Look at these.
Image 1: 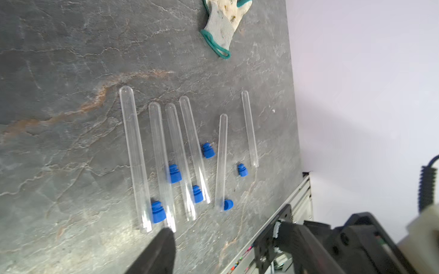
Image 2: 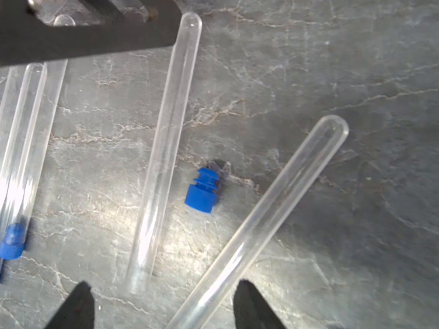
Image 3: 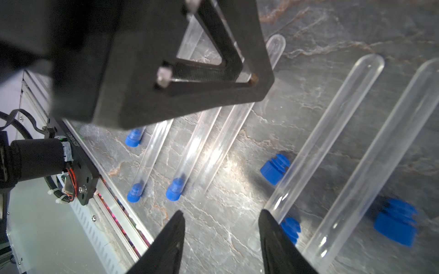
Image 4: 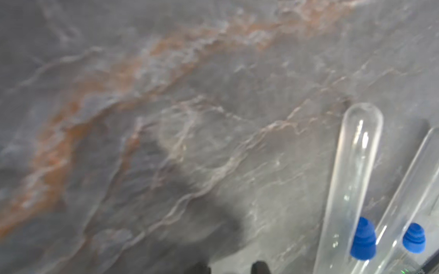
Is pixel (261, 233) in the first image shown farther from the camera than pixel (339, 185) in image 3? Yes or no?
yes
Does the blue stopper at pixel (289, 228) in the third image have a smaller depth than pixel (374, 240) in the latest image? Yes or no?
yes
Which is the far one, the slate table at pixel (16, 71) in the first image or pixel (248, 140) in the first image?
pixel (248, 140) in the first image
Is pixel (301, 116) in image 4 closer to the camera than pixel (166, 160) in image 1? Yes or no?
yes
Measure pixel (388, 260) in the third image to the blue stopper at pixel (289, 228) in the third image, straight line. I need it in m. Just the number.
0.057
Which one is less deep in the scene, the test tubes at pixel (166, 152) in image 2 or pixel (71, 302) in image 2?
pixel (71, 302) in image 2
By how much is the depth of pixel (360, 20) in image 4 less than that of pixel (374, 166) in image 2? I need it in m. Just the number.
0.073
